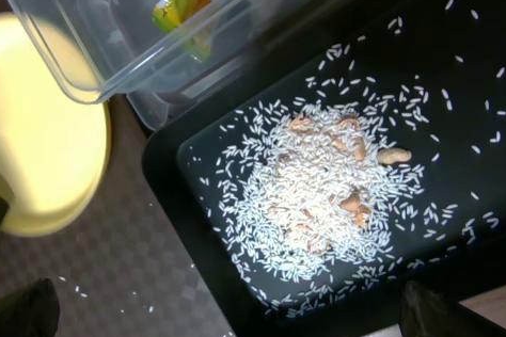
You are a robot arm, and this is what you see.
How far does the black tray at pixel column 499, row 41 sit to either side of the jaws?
168 mm right or so.
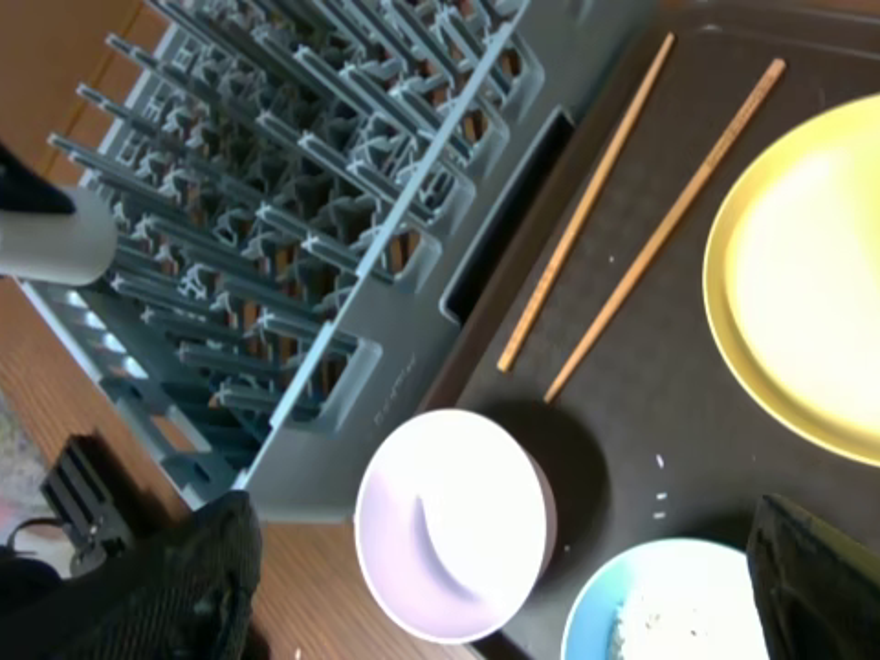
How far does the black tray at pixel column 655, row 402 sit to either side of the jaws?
86 mm right or so.
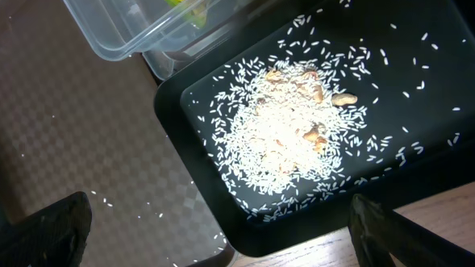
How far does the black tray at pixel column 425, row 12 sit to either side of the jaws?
169 mm right or so.
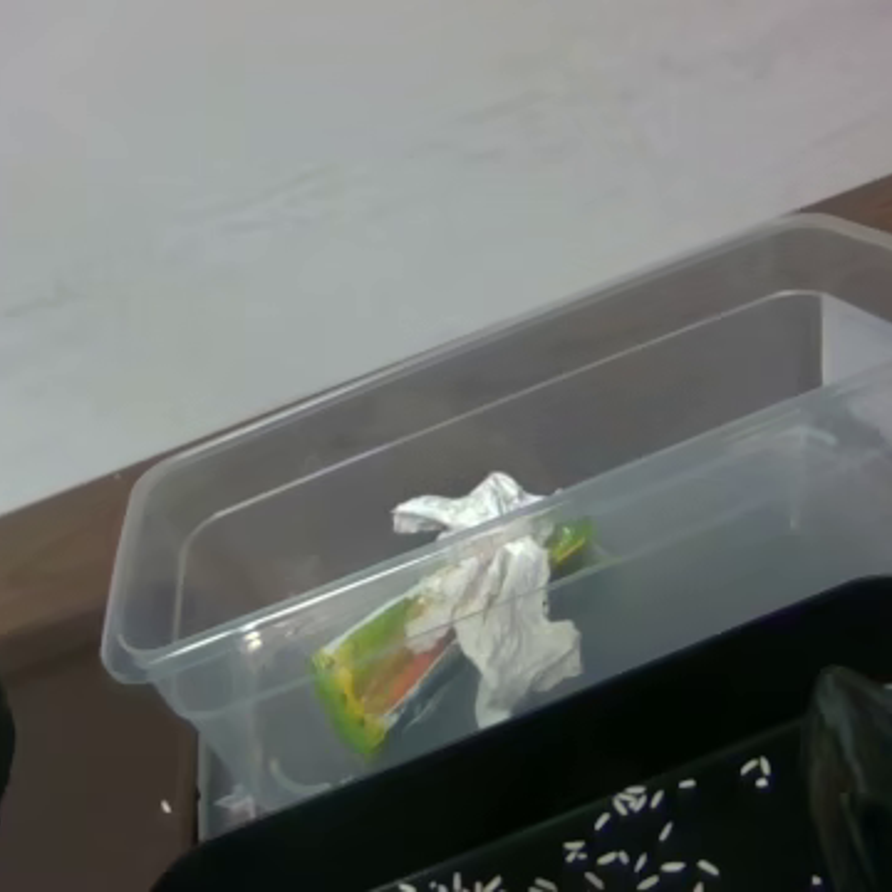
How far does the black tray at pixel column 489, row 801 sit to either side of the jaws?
29 mm right or so.
